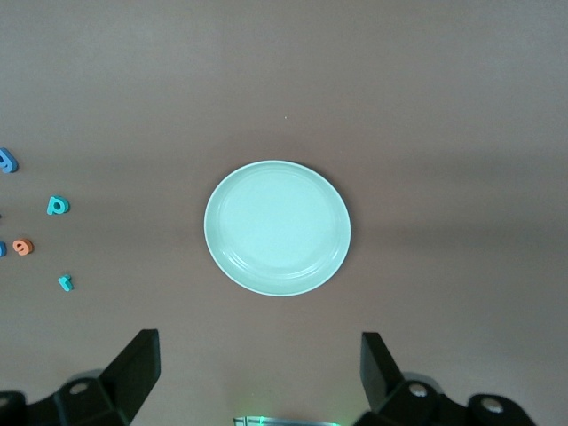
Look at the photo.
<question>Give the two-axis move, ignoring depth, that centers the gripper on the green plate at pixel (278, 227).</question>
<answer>Right by 0.003 metres / up by 0.004 metres</answer>
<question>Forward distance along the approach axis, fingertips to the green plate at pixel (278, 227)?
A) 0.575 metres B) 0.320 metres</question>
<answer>B)</answer>
